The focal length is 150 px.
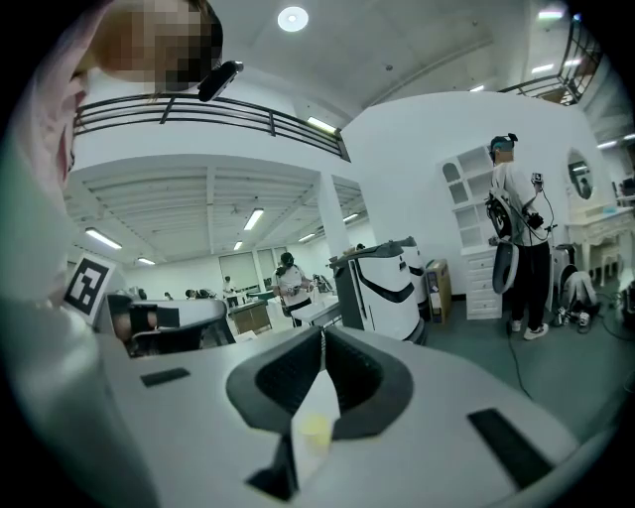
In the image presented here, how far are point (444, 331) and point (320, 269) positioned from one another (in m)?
5.09

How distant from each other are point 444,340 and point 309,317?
1.40m

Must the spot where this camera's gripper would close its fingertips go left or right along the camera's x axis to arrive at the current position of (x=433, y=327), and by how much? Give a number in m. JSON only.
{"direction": "right", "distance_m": 1.203}

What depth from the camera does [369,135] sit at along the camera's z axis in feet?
7.44

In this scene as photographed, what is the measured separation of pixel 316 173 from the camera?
2074 millimetres

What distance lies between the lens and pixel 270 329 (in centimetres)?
317.3

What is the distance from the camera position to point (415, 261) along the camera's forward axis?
5.412 feet

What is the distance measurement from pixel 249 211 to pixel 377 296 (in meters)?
3.26

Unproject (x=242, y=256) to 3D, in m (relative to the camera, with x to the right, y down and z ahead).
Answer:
(-3.112, 0.172, 5.257)

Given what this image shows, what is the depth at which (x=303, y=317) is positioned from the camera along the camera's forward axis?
1.61m

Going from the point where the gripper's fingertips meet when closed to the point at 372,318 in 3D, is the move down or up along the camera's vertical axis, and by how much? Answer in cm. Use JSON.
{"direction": "down", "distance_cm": 51.3}

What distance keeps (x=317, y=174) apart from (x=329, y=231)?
35.92 inches

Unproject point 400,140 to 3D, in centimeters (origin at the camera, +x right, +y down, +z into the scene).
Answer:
(120.4, -177.1, 188.6)

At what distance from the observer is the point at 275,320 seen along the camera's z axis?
3693 millimetres

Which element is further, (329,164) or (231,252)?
(231,252)

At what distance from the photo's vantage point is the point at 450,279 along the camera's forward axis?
1678mm

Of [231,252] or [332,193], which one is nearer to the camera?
[332,193]

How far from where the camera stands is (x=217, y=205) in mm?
2469

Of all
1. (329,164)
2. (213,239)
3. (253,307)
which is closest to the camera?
(329,164)

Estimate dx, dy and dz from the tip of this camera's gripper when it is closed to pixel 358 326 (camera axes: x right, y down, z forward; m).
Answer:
(0.328, 0.650, 1.186)

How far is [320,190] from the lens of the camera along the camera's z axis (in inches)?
83.88

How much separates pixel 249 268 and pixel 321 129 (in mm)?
5044

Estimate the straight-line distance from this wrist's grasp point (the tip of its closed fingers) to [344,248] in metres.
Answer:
1.92

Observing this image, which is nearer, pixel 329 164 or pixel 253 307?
pixel 329 164

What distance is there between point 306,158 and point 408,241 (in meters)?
1.82

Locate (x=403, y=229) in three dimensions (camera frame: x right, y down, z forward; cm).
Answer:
(122.3, -34.6, 214.1)

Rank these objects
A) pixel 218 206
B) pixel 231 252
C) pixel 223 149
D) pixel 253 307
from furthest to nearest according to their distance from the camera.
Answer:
pixel 231 252, pixel 253 307, pixel 218 206, pixel 223 149
